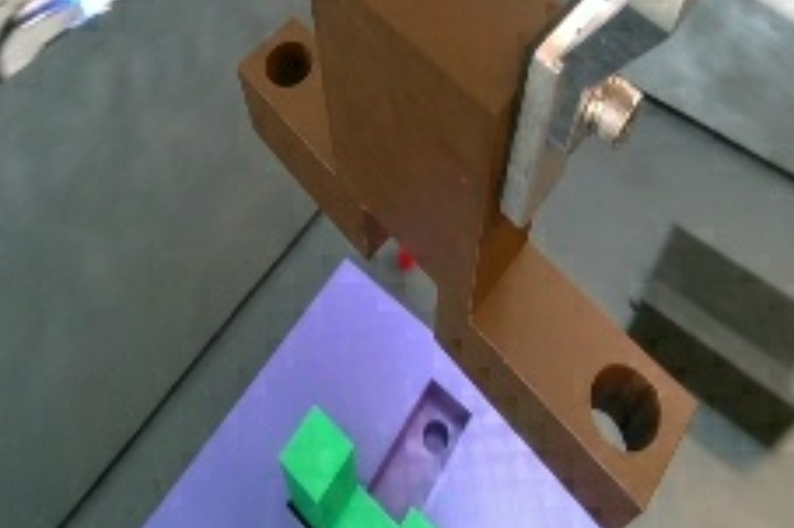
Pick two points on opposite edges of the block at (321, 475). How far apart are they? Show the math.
Actual size ≈ 5.1 cm
Opposite edges: (287, 441), (349, 503)
Size in the image = √((349 - 287)² + (503 - 441)²) = 88 px
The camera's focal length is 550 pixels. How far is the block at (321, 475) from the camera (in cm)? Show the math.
Depth = focal length × actual size / size in the image = 550 × 5.1 / 88 = 31.9 cm
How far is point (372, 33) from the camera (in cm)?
14.1
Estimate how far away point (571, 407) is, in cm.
16.9
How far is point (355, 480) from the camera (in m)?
0.327
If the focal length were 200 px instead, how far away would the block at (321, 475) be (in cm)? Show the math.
Depth = focal length × actual size / size in the image = 200 × 5.1 / 88 = 11.6 cm
